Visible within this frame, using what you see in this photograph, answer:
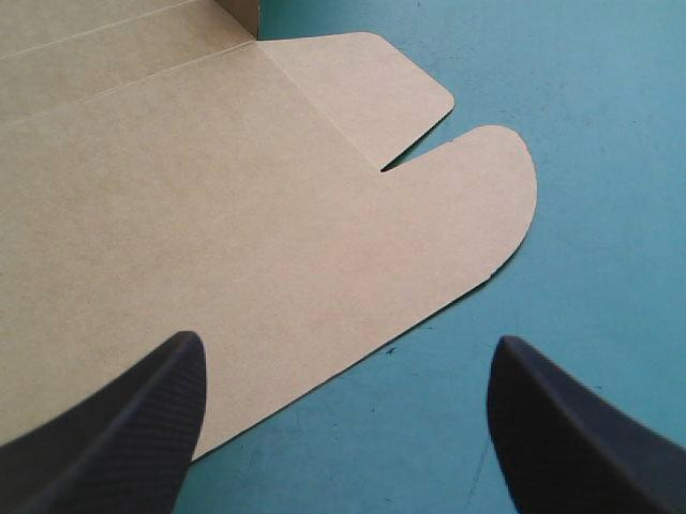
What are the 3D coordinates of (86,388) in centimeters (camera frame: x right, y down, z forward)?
(-12.0, 7.4, 25.2)

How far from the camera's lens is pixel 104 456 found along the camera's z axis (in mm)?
74

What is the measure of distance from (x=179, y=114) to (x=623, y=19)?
39.1cm

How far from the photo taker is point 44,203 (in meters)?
0.322

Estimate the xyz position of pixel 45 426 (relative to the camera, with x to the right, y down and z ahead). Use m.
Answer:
(-0.045, 0.029, 0.080)

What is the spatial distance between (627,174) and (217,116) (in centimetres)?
28.2

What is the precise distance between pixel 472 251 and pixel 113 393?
24.7 cm

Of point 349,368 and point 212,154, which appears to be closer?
point 349,368

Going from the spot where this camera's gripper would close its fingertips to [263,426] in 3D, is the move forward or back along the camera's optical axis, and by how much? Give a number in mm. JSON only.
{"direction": "forward", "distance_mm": 122}

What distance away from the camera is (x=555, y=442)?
8.9 cm

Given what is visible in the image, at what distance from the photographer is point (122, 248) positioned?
30.3cm

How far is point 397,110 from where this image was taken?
1.273ft

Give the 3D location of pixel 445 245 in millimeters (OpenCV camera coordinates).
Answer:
(61, 8, 310)

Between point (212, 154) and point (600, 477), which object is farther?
point (212, 154)

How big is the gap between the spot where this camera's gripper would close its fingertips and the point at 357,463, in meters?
0.132

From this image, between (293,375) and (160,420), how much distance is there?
167 mm

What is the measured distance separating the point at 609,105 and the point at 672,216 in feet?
0.357

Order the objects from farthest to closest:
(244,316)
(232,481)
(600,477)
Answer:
(244,316)
(232,481)
(600,477)

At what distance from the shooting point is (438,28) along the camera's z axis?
462 millimetres

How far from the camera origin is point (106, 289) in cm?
28.5

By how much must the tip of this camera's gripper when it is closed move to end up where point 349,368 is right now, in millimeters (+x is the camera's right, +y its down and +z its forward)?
(3, 35, 139)

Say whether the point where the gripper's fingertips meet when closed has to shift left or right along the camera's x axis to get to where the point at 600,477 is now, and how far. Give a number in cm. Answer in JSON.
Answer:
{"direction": "right", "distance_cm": 3.5}

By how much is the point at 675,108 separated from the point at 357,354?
0.313 meters

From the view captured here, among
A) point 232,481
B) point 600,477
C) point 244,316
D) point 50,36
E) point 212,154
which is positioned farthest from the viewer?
point 50,36

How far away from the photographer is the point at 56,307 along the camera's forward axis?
0.279 meters

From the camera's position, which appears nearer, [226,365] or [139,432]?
[139,432]

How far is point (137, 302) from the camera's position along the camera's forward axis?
281 mm
